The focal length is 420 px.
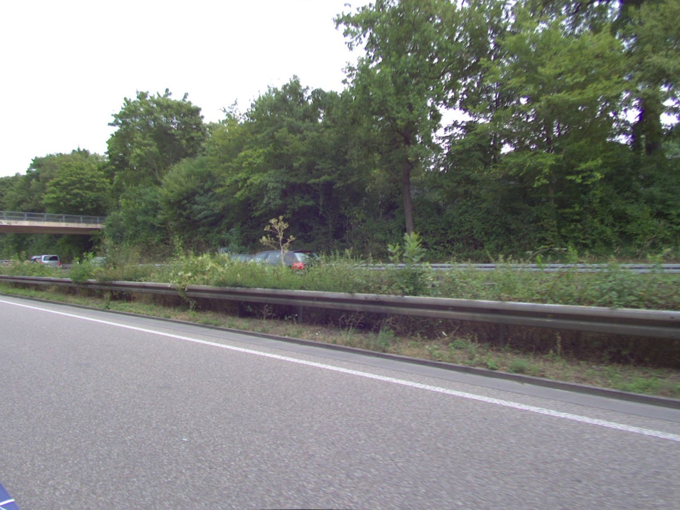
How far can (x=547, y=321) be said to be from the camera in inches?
223

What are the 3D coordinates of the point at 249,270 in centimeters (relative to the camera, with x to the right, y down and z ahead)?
(-221, 35, 1014)

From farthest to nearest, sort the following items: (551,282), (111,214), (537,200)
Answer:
(111,214)
(537,200)
(551,282)

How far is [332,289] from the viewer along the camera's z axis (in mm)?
8062

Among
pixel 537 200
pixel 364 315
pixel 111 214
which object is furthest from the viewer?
pixel 111 214

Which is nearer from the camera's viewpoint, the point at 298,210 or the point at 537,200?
the point at 537,200

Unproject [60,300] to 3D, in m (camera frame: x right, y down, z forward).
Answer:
(-10.23, 1.63, 14.83)

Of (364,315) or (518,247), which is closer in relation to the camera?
(364,315)

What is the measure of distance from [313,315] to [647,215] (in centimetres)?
1760

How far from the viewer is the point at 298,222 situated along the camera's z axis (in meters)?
33.1

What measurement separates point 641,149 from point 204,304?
2081 cm

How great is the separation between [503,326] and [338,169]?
23160mm

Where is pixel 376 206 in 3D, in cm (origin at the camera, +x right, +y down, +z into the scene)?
(258, -341, 3080)

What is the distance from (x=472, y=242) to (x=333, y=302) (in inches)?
775

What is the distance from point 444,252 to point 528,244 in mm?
4409

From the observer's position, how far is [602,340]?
613 cm

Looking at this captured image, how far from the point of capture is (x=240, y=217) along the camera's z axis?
1451 inches

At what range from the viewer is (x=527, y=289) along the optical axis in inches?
246

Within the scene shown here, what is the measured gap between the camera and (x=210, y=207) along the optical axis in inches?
1506

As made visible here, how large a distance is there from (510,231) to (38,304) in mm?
22061

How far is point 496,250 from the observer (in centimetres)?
2336

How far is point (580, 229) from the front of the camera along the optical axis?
21333 millimetres

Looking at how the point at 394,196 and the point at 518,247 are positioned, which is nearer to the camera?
the point at 518,247
